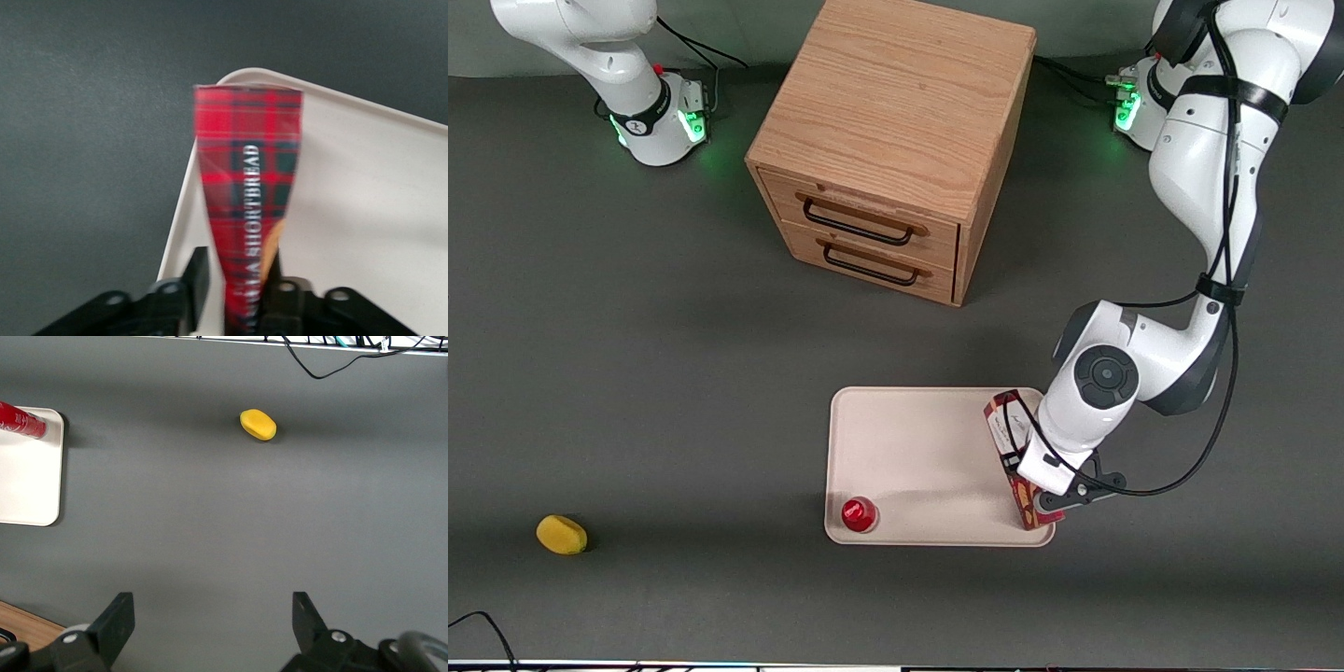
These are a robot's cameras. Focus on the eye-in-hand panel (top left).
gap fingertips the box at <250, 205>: 0.065 metres
